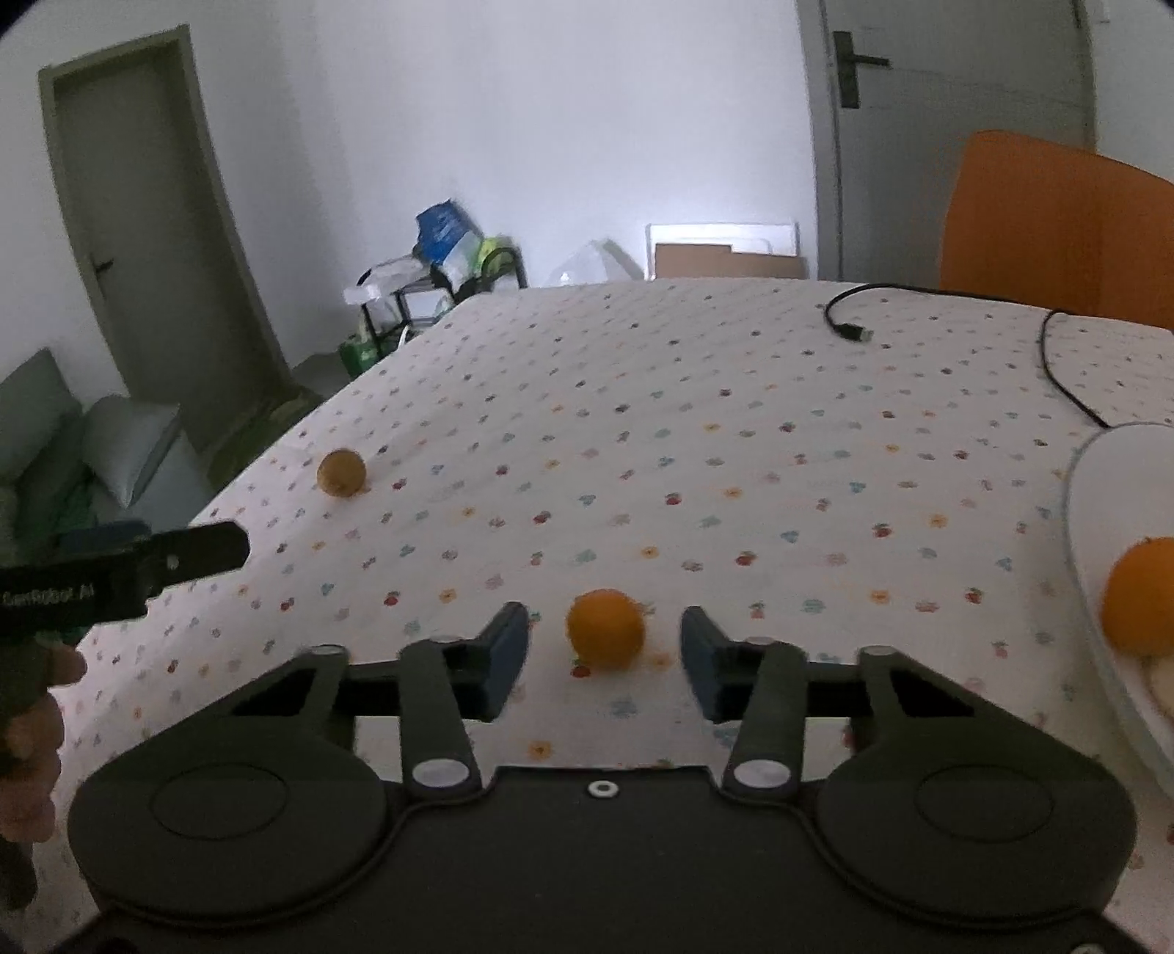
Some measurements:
Prompt: Could a parallel gripper set to 0.054 metres close around the small orange @ (x=605, y=621)?
Response: Yes.

Prompt: how far away is the small orange @ (x=605, y=621) from the camera in this shot
Response: 0.165 metres.

